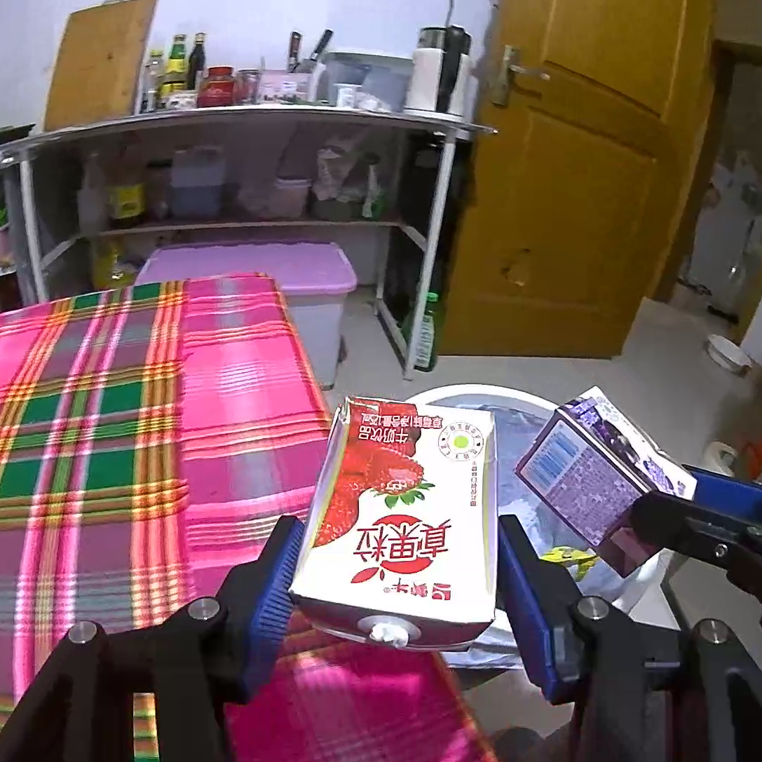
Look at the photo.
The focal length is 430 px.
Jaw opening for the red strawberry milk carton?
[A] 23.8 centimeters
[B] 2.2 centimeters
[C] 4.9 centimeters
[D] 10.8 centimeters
[C] 4.9 centimeters
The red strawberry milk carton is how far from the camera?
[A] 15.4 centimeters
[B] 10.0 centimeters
[B] 10.0 centimeters
